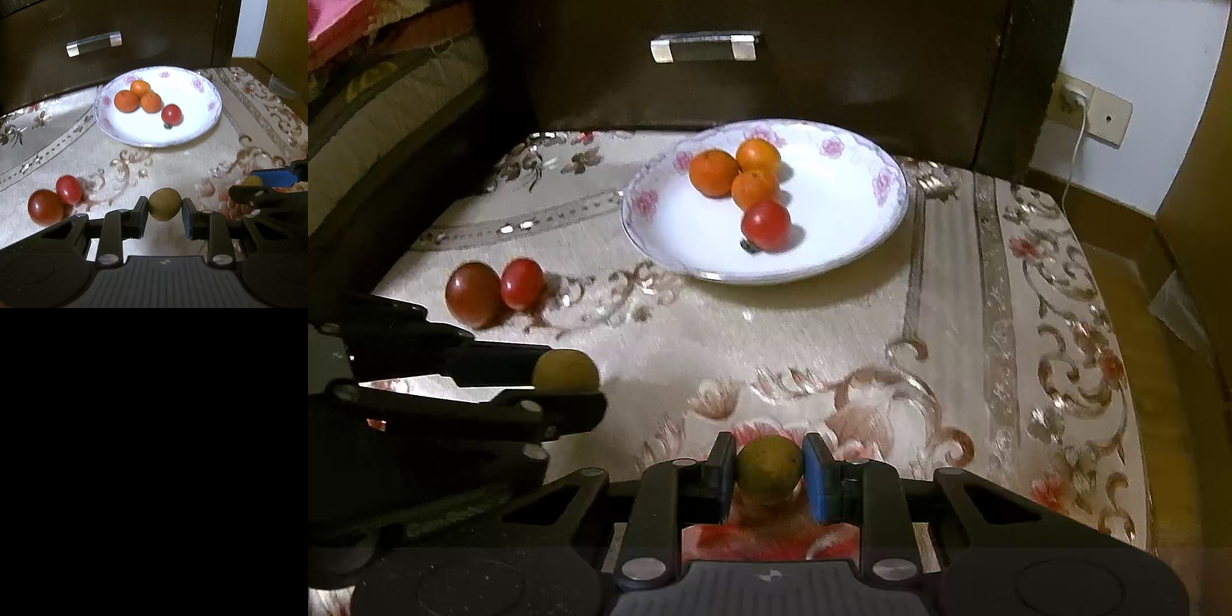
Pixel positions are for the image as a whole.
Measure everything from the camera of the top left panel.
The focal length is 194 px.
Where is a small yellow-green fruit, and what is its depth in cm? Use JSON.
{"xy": [164, 204], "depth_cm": 14.3}
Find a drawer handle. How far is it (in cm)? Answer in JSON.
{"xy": [94, 44], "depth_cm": 25.0}
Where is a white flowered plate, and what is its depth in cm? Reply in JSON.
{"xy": [204, 129], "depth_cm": 22.2}
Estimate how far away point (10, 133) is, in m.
0.266
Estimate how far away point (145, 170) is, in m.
0.229
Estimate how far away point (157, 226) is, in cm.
18.7
